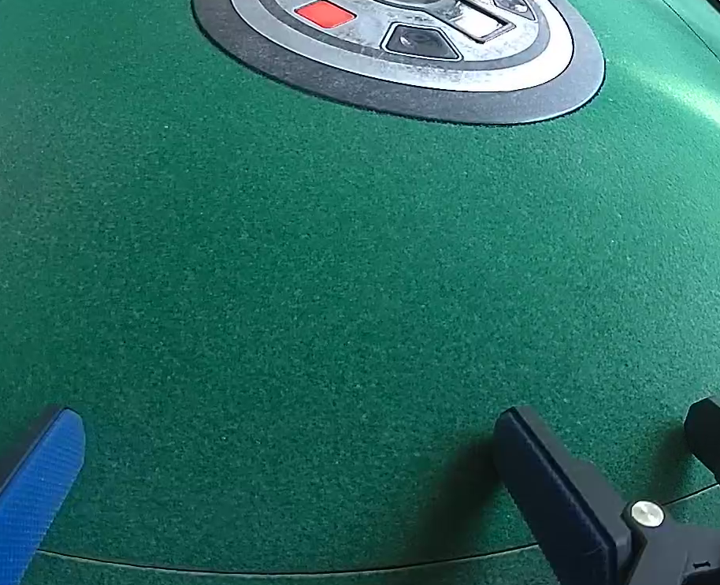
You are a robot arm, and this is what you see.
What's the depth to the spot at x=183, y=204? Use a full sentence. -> Measured from the camera, the spot at x=183, y=204 is 14.3 centimeters away.
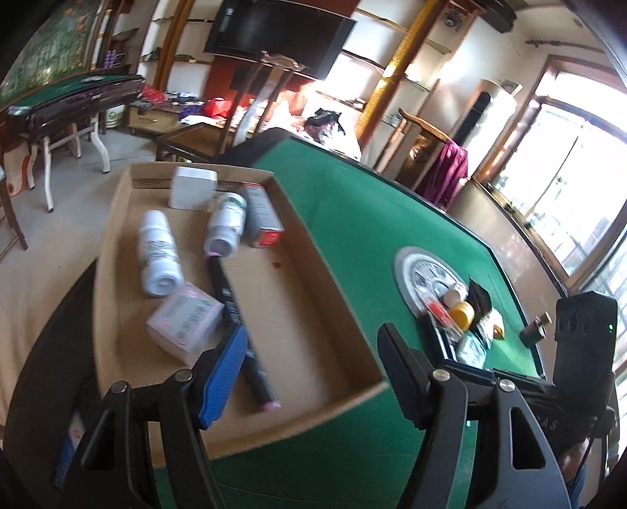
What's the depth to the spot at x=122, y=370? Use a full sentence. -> Measured from the camera, the spot at x=122, y=370 is 12.2 centimeters away.
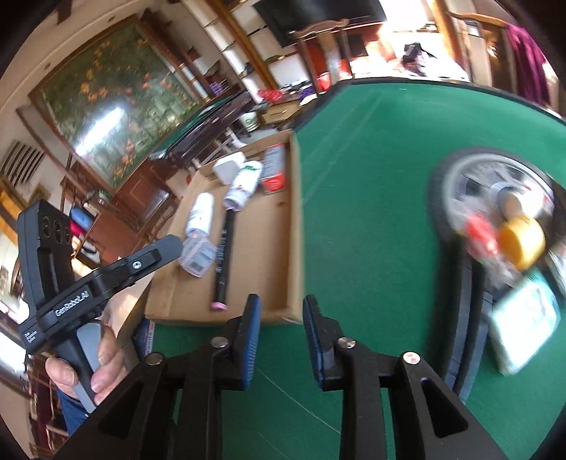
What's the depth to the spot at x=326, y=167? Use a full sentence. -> Measured from the camera, the spot at x=326, y=167 is 29.1 centimeters away.
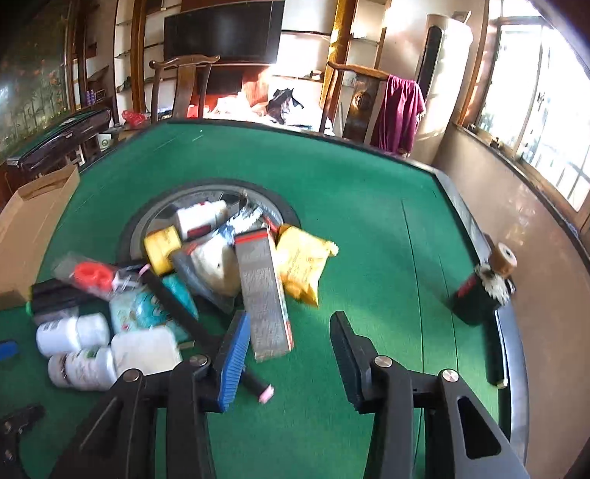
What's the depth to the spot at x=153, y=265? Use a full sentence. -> Measured from the camera, the spot at x=153, y=265 is 18.8 centimeters away.
